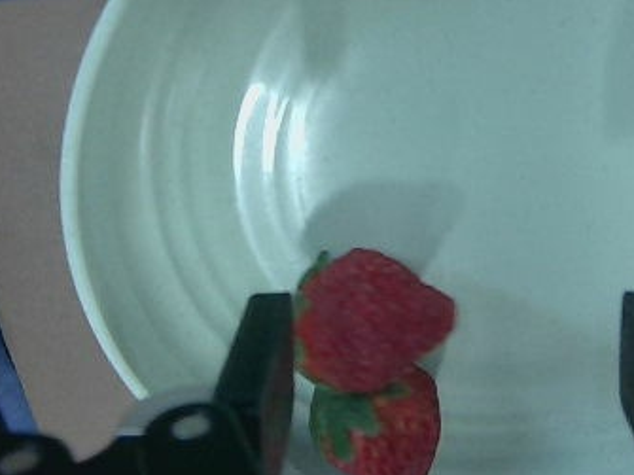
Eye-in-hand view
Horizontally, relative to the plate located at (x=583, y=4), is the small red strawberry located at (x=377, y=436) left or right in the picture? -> left
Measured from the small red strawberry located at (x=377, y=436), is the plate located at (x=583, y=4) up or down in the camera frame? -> up
